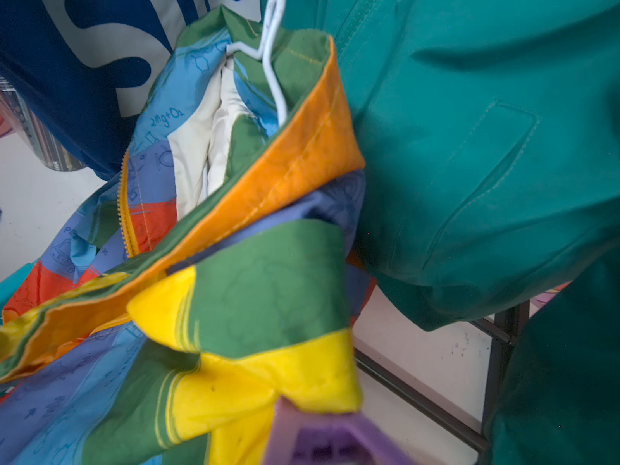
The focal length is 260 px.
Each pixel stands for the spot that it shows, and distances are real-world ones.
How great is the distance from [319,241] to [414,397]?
366 mm

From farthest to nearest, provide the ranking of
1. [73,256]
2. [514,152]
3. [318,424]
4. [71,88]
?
[73,256]
[71,88]
[514,152]
[318,424]

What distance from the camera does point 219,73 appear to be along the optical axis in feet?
0.56

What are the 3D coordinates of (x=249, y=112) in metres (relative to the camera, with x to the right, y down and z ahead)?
(-0.036, -0.066, 0.155)

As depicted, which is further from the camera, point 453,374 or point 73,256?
point 453,374

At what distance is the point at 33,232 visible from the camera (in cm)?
38.4

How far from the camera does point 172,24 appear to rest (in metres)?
0.23

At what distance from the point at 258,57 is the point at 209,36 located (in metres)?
0.06

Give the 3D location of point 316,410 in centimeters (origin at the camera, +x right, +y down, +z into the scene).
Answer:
(0.2, 4.2, 6.5)

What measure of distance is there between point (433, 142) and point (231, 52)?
0.414ft

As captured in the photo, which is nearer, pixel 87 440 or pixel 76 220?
pixel 87 440

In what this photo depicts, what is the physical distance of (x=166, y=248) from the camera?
3.11 inches

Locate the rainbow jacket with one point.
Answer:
[261, 362]

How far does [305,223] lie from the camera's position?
0.07 m

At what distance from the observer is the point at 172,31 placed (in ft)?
0.77

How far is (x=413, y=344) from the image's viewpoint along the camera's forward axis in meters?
0.41

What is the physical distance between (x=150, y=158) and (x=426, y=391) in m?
0.44

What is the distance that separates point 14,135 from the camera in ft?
1.50
